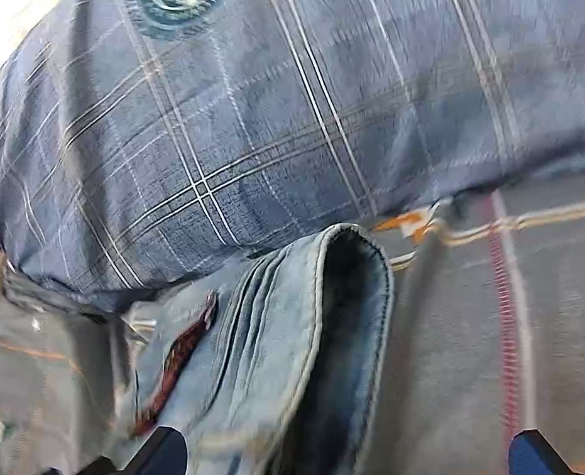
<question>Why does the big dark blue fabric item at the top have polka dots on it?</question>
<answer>It doesn't have polka dots; it has a plaid pattern of pale crossing lines.</answer>
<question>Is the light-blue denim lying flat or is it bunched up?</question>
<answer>It is bunched up, with a fold standing up from the surface.</answer>
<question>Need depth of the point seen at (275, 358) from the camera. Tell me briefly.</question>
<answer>About 20.9 cm from the camera.</answer>
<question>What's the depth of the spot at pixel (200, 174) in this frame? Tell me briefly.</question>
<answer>Around 41.3 cm.</answer>
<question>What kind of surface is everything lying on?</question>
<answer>Grey fabric with coloured stripes</answer>
